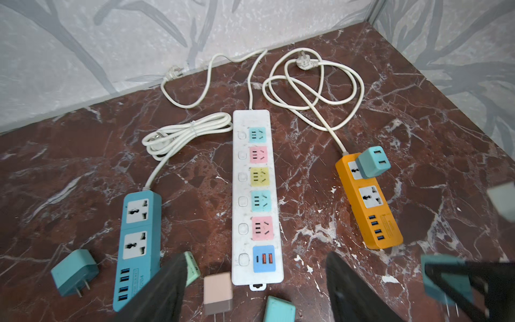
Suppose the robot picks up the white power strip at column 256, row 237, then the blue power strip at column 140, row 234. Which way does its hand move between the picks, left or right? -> left
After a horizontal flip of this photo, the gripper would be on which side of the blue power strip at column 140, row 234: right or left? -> left
